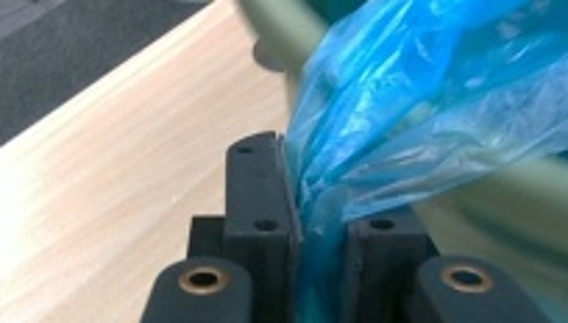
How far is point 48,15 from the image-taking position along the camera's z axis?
5.105ft

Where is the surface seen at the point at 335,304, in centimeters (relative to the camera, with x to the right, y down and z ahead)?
(0.7, 2.1, 8.8)

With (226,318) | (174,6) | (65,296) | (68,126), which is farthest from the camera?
(174,6)

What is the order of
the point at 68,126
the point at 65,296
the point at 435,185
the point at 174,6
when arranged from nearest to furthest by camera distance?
the point at 435,185, the point at 65,296, the point at 68,126, the point at 174,6

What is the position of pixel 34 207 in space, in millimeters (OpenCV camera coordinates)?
(-143, 26, 340)

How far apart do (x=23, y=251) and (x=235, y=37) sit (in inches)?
8.39

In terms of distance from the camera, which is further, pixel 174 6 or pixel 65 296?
pixel 174 6

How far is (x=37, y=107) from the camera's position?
1326 millimetres

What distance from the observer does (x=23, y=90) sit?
4.477ft

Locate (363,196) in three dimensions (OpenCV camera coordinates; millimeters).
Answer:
(11, 5, 89)

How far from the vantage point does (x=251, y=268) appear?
0.261ft

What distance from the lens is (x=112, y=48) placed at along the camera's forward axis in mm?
1455

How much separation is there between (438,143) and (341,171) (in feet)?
0.047

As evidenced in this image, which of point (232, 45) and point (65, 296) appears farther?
point (232, 45)

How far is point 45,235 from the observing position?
1.073 ft

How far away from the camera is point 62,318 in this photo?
0.294 metres

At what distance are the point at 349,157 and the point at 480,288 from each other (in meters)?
0.027

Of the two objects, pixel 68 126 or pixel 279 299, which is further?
pixel 68 126

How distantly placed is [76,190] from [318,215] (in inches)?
11.32

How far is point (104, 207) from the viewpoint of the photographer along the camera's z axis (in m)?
0.339

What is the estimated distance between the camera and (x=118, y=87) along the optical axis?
407 millimetres

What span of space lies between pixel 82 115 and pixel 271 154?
315mm

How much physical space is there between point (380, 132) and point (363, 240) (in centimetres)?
1.9
